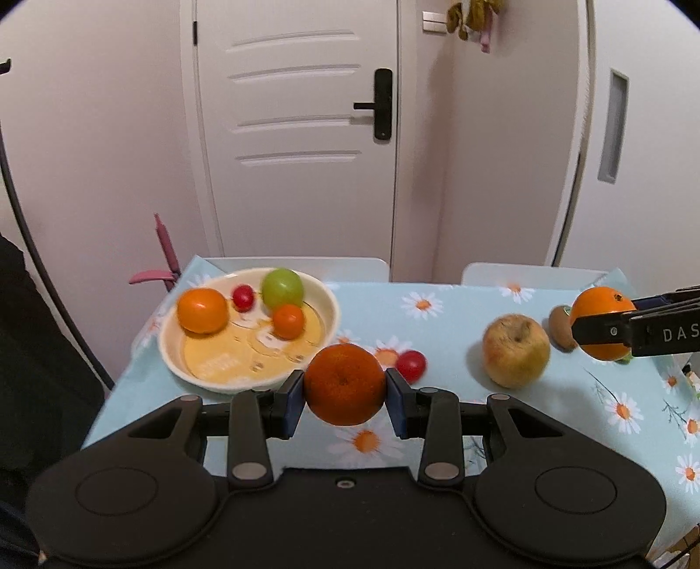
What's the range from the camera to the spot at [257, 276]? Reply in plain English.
About 41.2 cm from the camera.

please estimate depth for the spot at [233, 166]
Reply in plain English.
117.3 cm.

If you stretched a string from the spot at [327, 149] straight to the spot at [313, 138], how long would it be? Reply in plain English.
Looks like 7.0 cm.

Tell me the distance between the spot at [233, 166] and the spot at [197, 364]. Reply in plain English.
Just about 109.6 cm.

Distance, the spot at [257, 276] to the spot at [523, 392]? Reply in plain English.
Roughly 34.3 cm.

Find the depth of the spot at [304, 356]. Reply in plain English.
It's 32.6 cm away.

